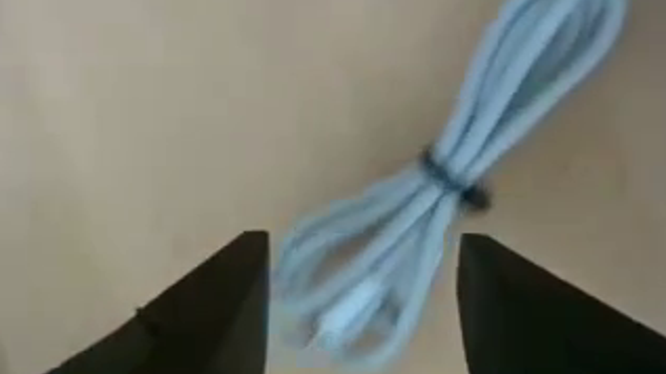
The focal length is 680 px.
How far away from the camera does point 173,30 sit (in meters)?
0.18

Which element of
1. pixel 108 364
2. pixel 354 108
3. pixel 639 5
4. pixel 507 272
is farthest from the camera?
pixel 354 108

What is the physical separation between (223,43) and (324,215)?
54 mm

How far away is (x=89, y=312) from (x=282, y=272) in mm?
69

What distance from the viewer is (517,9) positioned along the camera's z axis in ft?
0.49

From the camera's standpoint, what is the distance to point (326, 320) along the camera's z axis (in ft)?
0.55

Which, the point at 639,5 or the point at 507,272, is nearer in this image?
the point at 507,272

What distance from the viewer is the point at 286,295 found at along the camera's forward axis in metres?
0.18

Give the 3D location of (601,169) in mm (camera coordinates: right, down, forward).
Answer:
(63, -4, 163)

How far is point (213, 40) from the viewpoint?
0.596ft

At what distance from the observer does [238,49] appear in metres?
0.18

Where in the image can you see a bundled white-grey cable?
(467,173)

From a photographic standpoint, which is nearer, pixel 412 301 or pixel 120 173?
pixel 412 301

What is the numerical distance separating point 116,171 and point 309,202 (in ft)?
0.19

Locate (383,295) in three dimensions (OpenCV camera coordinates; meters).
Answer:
(0.012, 0.026, 0.169)

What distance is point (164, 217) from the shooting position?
7.67 inches

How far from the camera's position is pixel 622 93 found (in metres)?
0.16
